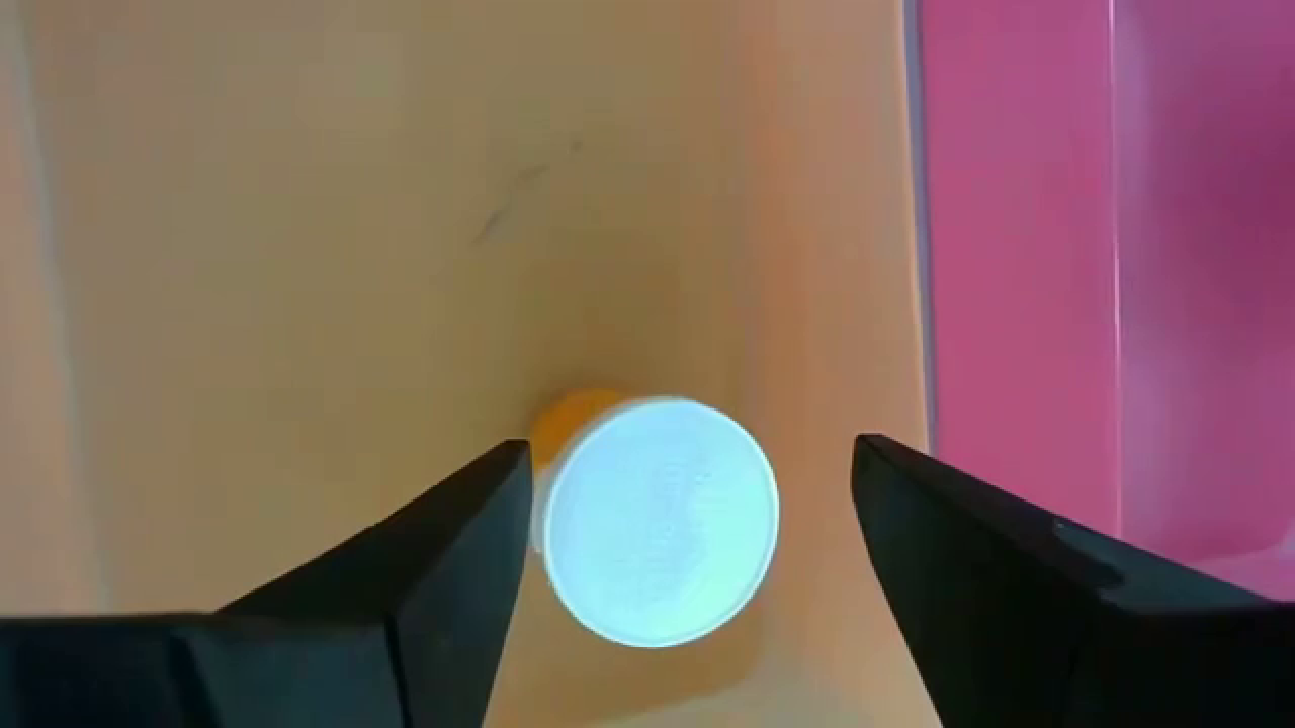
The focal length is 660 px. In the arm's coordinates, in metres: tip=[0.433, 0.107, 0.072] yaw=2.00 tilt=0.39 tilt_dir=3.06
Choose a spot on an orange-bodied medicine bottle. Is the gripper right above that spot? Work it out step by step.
Orange-bodied medicine bottle: at (656, 520)
Where the gripper would land: (687, 457)
Error right in the image ≈ -0.005 m
Error up in the image ≈ -0.012 m
Image right, in the arm's axes = (cos(yaw), sin(yaw)) = (cos(2.00), sin(2.00)) = (-0.416, 0.909)
Image up, in the arm's axes = (-sin(yaw), cos(yaw)) = (-0.909, -0.416)
Move = error right × image right + error up × image up = -0.005 × (-0.416, 0.909) + (-0.012) × (-0.909, -0.416) = (0.013, 0.000) m
Goal = tip + move = (0.433, 0.107) + (0.013, 0.000) = (0.446, 0.107) m
Length of the move = √(0.013² + 0.000²) = 0.013 m
Lined up (within 0.02 m)? 0.013 < 0.02, so yes
